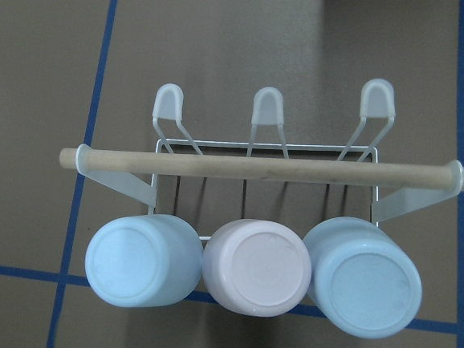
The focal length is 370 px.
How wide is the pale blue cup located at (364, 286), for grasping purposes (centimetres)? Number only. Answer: 5.7
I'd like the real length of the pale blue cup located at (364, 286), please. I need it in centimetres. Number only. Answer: 8.9
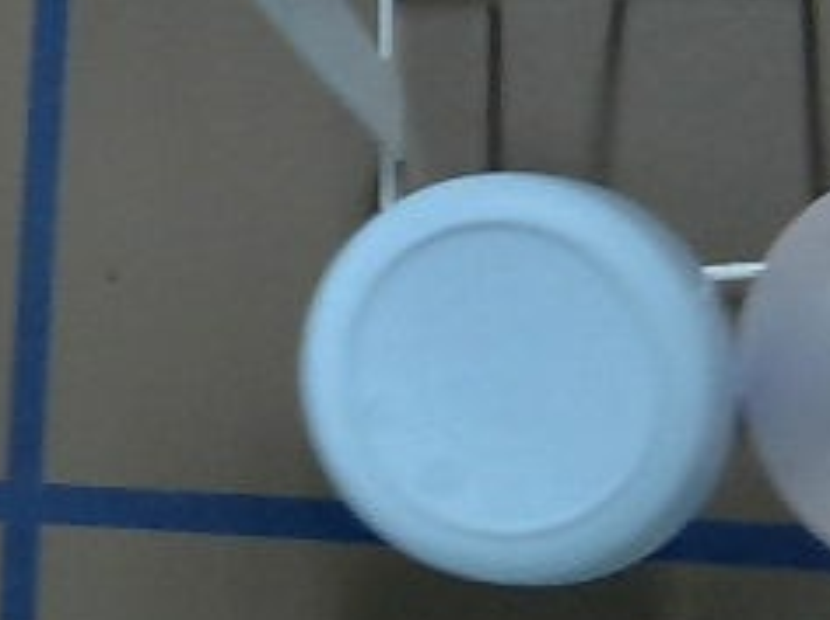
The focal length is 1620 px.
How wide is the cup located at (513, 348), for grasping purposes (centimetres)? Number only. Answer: 5.9
